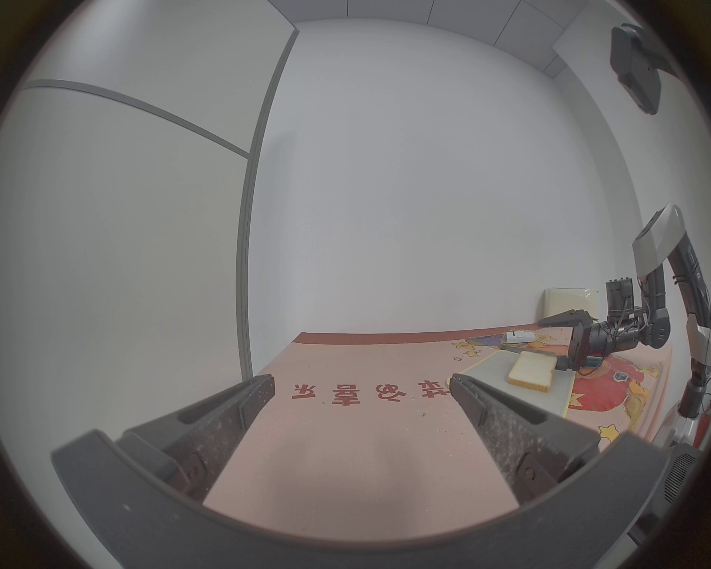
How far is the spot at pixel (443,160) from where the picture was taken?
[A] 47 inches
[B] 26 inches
B
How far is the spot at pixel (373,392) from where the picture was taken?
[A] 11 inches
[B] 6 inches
A
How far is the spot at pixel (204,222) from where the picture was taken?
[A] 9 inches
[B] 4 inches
A
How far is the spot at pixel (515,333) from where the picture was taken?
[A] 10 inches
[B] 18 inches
B
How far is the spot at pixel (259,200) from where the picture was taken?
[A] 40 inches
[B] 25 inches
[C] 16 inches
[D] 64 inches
B
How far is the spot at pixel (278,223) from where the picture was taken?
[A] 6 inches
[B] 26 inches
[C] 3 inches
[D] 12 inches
B
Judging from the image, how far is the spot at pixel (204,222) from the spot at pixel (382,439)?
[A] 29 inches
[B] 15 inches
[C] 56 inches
B
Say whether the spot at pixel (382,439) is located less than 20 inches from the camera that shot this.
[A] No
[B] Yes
B
